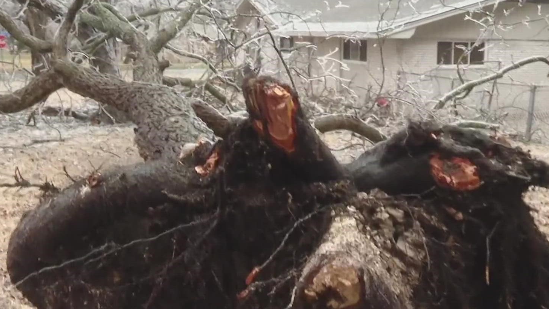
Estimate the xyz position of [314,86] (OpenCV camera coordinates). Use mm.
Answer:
(434, -735, 5970)

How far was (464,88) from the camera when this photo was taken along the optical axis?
13.9 ft

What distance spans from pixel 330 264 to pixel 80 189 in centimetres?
74

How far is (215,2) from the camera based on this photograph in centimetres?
561

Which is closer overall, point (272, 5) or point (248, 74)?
point (248, 74)

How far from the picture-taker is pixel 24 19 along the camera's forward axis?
5.82 metres

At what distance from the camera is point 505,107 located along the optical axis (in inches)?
220

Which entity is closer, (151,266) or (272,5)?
(151,266)

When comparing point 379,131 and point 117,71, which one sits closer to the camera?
point 379,131

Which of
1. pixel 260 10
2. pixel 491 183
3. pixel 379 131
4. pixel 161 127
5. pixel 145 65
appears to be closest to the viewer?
pixel 491 183

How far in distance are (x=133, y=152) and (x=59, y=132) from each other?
1.79 metres

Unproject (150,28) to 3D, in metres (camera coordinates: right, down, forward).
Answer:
(-1.46, -1.48, 6.48)

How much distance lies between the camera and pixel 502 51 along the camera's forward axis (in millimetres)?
6148

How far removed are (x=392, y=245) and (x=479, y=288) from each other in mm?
272

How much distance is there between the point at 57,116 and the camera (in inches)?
287

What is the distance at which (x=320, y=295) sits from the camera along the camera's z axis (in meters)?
0.79

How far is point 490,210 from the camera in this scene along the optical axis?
1.10 metres

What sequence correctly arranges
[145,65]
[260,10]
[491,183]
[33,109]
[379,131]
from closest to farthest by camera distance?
[491,183] < [379,131] < [145,65] < [260,10] < [33,109]

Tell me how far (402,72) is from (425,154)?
432cm

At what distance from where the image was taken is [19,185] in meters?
1.51

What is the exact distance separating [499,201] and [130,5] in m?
5.67

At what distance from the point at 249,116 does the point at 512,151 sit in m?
0.52

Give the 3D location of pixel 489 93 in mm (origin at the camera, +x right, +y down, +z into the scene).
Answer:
(2143, -607, 5580)
